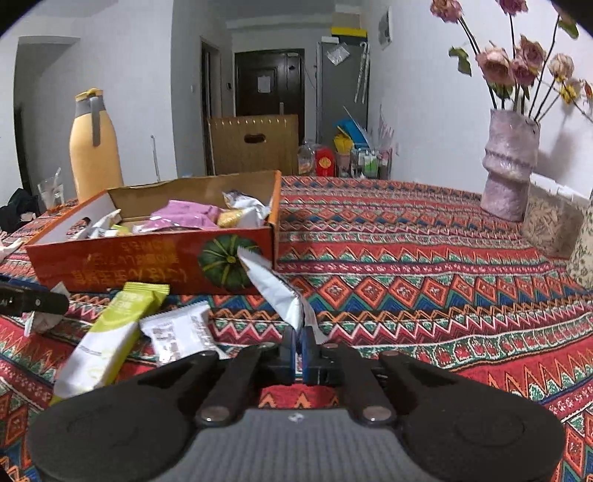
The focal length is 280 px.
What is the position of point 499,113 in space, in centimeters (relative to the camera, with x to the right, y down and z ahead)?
(41.8, -32.0, 39.0)

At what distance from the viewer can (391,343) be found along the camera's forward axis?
8.12 inches

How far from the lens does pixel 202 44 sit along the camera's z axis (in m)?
2.574

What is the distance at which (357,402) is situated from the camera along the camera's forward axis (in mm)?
60

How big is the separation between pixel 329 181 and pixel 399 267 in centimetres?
38.2

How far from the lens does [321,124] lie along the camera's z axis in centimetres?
269.8

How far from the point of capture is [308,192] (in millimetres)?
553

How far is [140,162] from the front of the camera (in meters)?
2.507

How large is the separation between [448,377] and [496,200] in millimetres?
593

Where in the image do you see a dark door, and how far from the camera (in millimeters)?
(270,81), 3894 millimeters

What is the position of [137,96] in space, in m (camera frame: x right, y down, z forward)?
(-1.681, -1.796, 2.111)

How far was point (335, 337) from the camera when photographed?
0.214 metres

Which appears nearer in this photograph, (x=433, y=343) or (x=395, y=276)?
(x=433, y=343)

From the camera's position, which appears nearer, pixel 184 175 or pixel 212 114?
pixel 184 175

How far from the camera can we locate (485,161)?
48.2 cm

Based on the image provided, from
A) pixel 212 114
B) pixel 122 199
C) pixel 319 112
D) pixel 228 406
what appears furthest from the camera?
pixel 212 114

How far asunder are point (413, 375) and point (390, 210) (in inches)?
17.21

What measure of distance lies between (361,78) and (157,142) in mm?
2275
